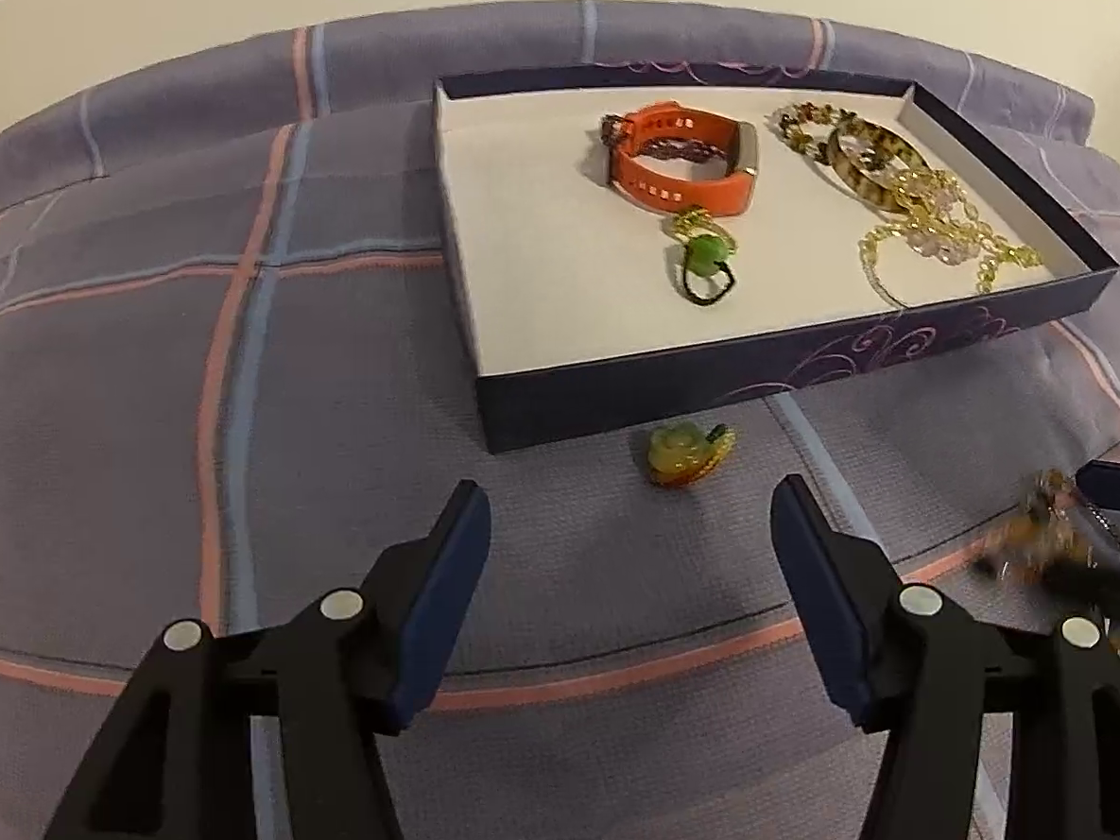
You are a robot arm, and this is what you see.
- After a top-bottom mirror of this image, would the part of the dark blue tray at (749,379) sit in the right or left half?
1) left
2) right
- 2)
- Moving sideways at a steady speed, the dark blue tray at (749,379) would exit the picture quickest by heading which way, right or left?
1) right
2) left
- 1)
